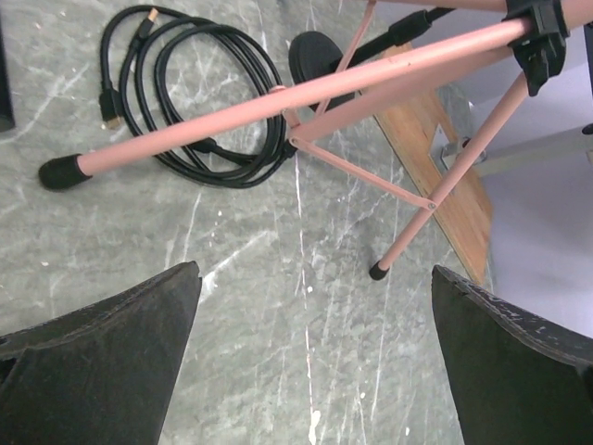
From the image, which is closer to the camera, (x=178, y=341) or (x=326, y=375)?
(x=178, y=341)

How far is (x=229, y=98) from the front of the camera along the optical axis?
15.42 inches

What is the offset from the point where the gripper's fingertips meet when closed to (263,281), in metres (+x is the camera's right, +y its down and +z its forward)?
(-0.036, 0.037, 0.229)

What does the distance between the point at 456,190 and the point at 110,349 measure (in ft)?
2.38

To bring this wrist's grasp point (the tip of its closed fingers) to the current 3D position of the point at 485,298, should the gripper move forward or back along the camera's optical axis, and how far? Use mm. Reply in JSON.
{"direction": "back", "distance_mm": 47}

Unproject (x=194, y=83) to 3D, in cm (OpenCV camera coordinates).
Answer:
(-9.0, -12.4, 36.6)

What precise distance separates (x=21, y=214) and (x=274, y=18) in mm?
341

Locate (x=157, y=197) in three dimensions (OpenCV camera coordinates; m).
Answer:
(-0.107, -0.019, 0.320)

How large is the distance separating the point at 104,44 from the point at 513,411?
13.18 inches

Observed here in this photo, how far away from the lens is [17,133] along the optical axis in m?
0.26

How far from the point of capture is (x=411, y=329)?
54.6 centimetres

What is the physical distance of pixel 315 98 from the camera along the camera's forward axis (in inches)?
9.55

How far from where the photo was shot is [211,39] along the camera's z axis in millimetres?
390

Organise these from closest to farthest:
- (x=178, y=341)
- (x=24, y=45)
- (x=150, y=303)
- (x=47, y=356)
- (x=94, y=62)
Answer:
1. (x=47, y=356)
2. (x=150, y=303)
3. (x=178, y=341)
4. (x=24, y=45)
5. (x=94, y=62)

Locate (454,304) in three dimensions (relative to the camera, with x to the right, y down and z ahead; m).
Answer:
(0.047, 0.025, 0.116)

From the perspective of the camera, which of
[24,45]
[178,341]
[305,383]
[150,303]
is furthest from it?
[305,383]

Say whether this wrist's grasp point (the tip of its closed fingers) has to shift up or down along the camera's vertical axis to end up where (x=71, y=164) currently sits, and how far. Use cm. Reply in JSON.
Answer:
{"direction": "up", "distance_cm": 5.4}

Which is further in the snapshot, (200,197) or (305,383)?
(305,383)

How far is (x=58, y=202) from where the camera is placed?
0.890 feet

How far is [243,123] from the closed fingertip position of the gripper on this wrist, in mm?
134

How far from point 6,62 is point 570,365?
11.98 inches

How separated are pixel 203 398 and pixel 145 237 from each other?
0.13 meters

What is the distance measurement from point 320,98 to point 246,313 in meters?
0.20

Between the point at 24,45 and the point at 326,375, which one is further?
the point at 326,375

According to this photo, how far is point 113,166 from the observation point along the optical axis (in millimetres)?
260

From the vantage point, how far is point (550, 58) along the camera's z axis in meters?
0.23

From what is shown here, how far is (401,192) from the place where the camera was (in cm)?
37.5
